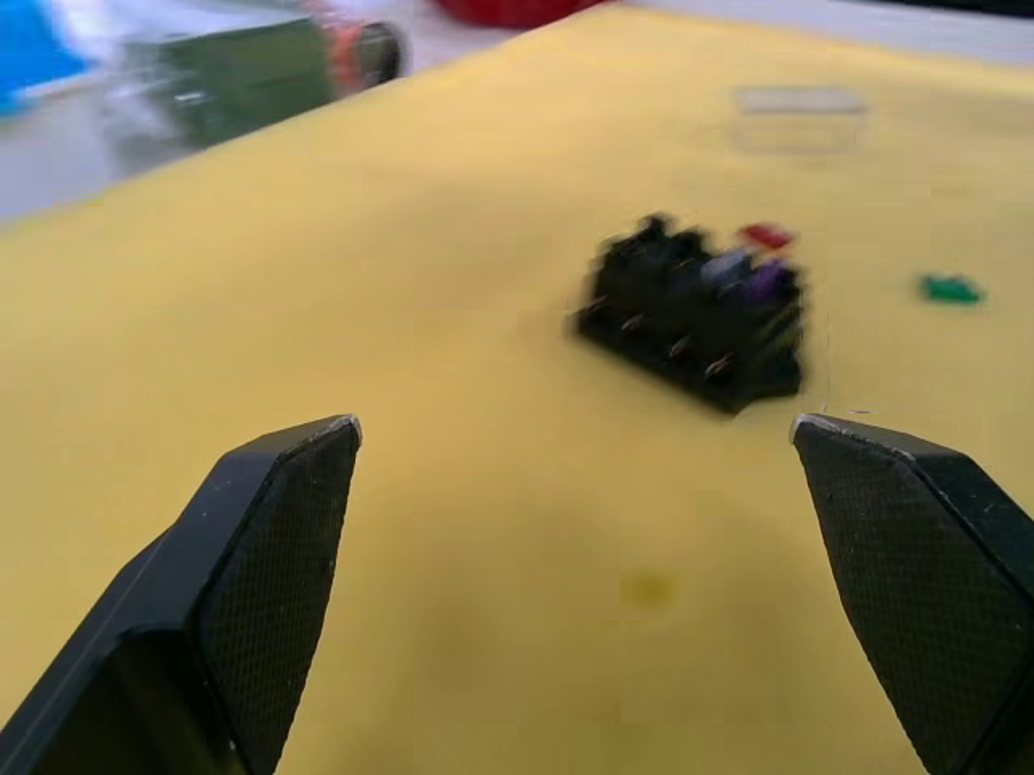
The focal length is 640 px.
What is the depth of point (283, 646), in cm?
7.1
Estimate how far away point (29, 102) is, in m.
0.328
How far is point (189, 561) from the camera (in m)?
0.060
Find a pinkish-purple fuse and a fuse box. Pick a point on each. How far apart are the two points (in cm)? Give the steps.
Pinkish-purple fuse: at (758, 284), depth: about 18.5 cm
Fuse box: at (693, 312), depth: about 18.8 cm
Difference across the image: about 1.9 cm
Depth difference = 18.8 - 18.5 = 0.3 cm
Distance = sqrt(difference across the image^2 + depth difference^2) = sqrt(1.9^2 + 0.3^2) = 1.9 cm
